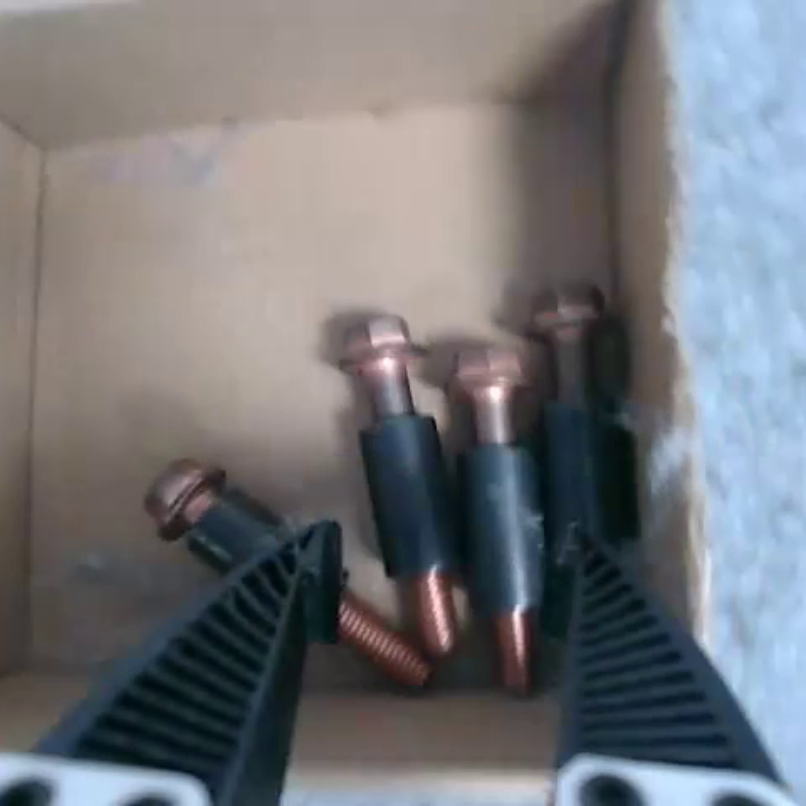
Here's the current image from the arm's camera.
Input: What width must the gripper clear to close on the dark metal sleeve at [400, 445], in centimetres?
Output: 1.7 cm
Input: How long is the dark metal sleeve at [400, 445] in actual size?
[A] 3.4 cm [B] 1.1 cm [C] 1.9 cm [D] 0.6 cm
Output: A
